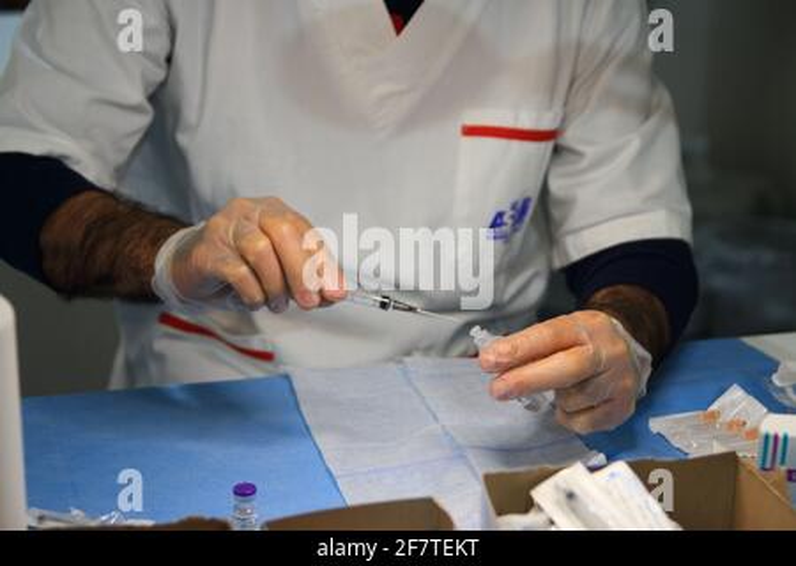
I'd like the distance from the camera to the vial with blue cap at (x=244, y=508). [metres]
1.22 m
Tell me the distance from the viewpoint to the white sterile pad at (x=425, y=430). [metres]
1.37 m
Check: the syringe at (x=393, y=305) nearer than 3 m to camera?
yep
